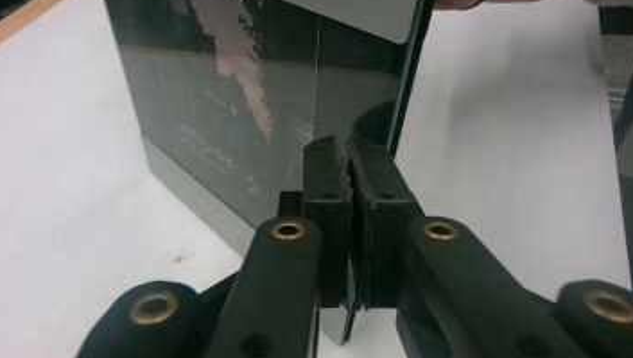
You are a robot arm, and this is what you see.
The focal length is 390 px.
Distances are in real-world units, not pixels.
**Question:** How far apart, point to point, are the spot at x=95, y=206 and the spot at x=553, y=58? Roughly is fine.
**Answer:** Roughly 32 centimeters.

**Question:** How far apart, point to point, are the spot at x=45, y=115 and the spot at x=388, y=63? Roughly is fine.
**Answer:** Roughly 30 centimeters.

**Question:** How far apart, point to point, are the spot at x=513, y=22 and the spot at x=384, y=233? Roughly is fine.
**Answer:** Roughly 29 centimeters.

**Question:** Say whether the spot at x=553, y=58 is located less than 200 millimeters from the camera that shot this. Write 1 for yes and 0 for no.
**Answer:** 0

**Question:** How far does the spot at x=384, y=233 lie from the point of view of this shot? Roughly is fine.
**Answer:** Approximately 8 centimeters.

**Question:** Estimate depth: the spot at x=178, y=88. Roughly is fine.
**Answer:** Around 18 centimeters.

